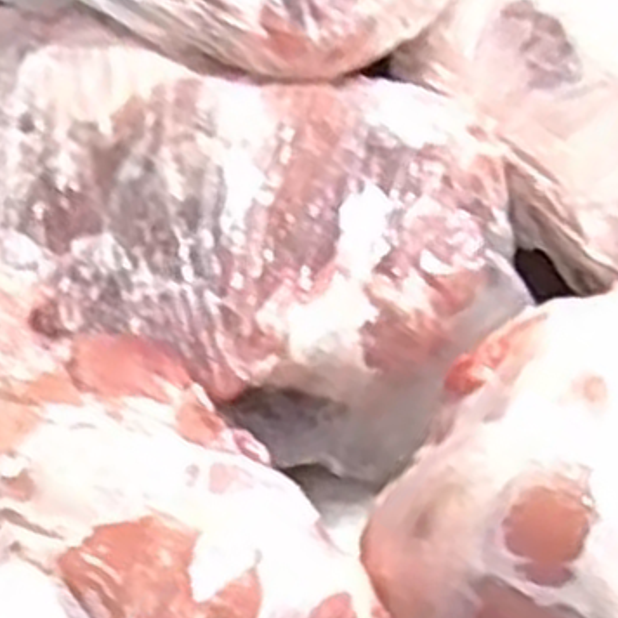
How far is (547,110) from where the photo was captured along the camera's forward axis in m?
0.739

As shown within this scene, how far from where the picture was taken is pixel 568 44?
0.738m

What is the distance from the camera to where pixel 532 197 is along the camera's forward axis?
726 mm

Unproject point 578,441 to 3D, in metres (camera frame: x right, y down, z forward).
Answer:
(0.109, 0.054, 0.538)

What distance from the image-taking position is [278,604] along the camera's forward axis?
1.679ft

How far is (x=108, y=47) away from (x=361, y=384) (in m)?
0.241

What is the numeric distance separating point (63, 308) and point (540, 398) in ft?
0.786

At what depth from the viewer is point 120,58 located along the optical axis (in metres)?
0.712

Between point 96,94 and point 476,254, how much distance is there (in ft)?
0.737

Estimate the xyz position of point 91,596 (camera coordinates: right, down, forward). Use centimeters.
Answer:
(-8.6, 11.3, 50.9)

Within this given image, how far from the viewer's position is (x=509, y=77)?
2.500ft

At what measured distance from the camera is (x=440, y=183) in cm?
65.1

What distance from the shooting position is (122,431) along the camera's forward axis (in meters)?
0.558

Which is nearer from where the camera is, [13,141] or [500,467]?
[500,467]

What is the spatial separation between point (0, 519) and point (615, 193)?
1.213ft

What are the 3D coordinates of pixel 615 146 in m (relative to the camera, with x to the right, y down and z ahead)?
(0.163, -0.086, 0.712)

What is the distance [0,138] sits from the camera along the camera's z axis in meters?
0.705

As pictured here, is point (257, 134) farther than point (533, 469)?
Yes

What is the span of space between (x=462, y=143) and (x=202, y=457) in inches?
8.78

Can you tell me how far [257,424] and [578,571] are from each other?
0.185 meters
